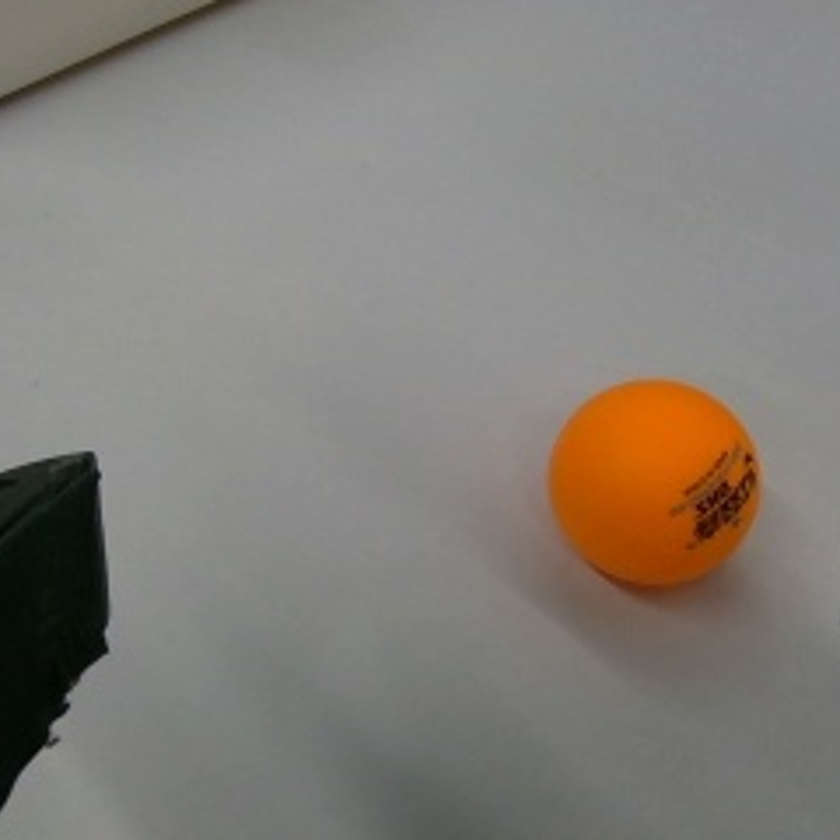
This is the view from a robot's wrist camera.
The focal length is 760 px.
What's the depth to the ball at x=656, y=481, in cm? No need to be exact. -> 13 cm
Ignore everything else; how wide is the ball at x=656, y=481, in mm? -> 38 mm
